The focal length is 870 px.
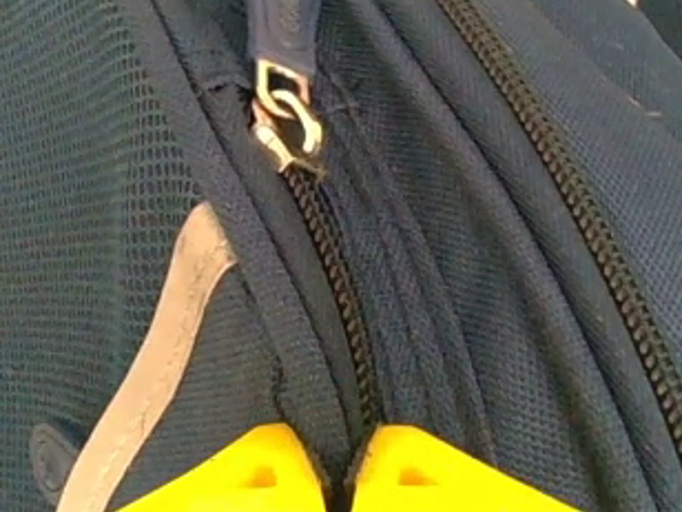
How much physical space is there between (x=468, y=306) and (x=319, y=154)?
2.5cm

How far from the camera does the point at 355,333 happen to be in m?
0.096

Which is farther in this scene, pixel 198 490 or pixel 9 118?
pixel 9 118

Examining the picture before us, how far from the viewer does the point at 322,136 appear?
102 mm

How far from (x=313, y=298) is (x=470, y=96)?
0.100 feet

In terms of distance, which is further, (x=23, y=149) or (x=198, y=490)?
(x=23, y=149)

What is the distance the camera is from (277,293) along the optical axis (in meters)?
0.094

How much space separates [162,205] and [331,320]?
0.086 ft

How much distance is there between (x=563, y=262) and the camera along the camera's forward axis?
0.100 metres

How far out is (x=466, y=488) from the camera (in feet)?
0.261

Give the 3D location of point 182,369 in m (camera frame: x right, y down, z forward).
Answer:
(-0.019, 0.013, 0.106)

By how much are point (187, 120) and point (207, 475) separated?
4.0 centimetres

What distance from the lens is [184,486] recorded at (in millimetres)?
81

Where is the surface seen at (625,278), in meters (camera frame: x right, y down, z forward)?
(0.033, 0.002, 0.103)

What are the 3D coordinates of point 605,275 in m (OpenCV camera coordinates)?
(0.030, 0.002, 0.101)

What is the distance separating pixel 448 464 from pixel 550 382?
2.1cm

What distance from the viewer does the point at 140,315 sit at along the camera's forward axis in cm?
11.3

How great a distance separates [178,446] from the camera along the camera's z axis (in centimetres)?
10.8

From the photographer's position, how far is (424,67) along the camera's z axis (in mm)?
105
